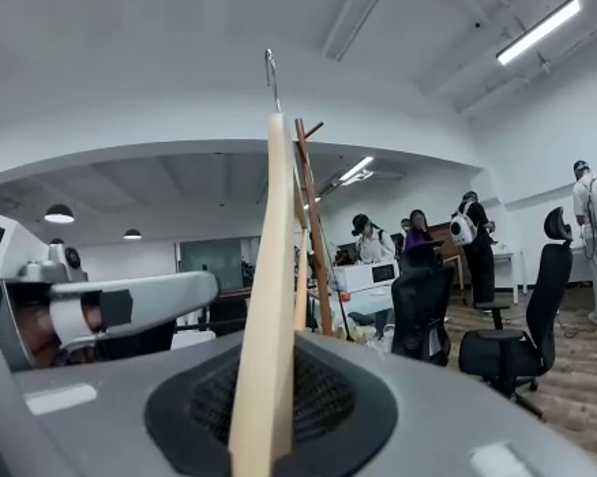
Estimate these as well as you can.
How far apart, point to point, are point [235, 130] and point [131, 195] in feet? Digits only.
18.0

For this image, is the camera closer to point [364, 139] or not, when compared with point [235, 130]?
No

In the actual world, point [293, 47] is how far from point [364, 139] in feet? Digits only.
4.4

